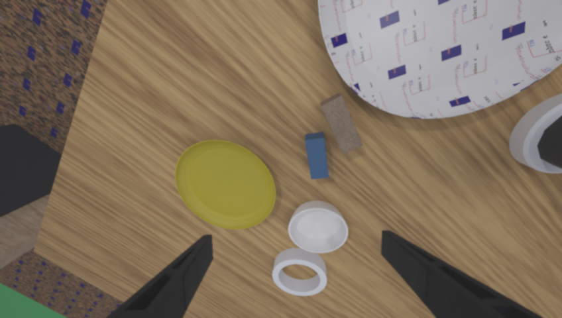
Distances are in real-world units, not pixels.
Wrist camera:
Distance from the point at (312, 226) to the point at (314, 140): 161 millimetres
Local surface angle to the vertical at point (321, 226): 90 degrees
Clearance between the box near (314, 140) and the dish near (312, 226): 49 millimetres
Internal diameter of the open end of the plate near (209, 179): 159 millimetres
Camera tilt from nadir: 26 degrees
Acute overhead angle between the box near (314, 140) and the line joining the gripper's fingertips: 79 degrees
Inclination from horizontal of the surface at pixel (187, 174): 24 degrees
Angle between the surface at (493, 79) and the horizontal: 31 degrees
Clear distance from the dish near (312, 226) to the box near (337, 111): 89 millimetres
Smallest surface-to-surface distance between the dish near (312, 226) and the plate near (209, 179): 33 millimetres
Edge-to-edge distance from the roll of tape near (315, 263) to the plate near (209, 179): 85 millimetres
